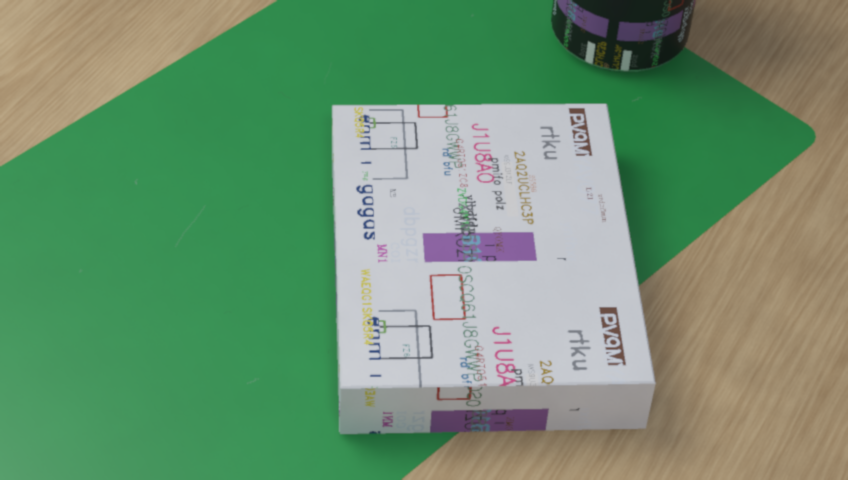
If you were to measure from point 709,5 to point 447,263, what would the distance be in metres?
0.27

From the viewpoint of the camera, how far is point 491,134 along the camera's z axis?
88.2cm

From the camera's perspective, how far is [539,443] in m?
0.80

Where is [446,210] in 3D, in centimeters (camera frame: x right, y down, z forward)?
(1.0, -1.4, 84.7)

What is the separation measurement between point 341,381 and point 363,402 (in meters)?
0.01

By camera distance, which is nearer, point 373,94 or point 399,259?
point 399,259

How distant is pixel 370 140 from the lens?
2.872 feet

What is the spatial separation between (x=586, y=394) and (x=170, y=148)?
25.8 centimetres

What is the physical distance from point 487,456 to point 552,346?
5.5cm

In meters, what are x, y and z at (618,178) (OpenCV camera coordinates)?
(0.091, -0.029, 0.865)

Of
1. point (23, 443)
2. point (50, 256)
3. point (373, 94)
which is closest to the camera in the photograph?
point (23, 443)

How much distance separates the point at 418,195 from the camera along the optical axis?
852 millimetres

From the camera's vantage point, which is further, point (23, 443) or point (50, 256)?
point (50, 256)

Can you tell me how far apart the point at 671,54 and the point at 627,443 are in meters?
0.25

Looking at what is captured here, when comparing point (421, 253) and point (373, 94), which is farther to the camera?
point (373, 94)

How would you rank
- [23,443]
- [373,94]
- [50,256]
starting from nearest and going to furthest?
[23,443] < [50,256] < [373,94]

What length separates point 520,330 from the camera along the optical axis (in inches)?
31.50

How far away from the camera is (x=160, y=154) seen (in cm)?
91.1

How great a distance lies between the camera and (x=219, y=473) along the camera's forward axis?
0.78 metres

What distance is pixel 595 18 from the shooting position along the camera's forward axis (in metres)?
0.94

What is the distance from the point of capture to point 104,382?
32.04 inches

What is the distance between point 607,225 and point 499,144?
0.230ft

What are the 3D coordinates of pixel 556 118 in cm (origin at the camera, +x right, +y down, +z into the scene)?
(6.4, -5.9, 89.1)
